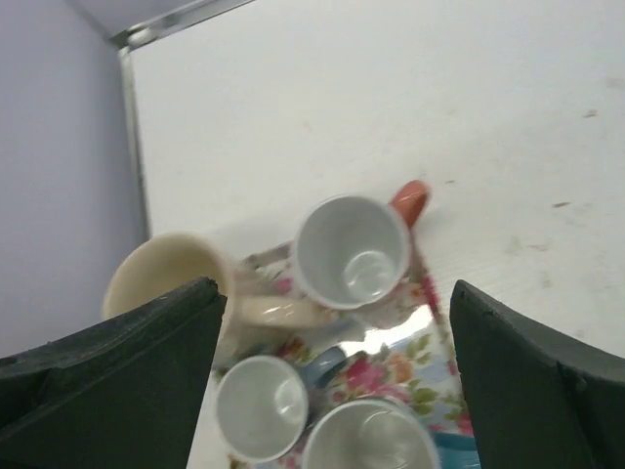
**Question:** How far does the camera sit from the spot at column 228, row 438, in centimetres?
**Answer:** The z-distance from the camera to the spot at column 228, row 438 is 29.2 centimetres.

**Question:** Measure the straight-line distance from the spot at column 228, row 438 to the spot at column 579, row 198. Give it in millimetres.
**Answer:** The segment joining the spot at column 228, row 438 and the spot at column 579, row 198 has a length of 341 millimetres.

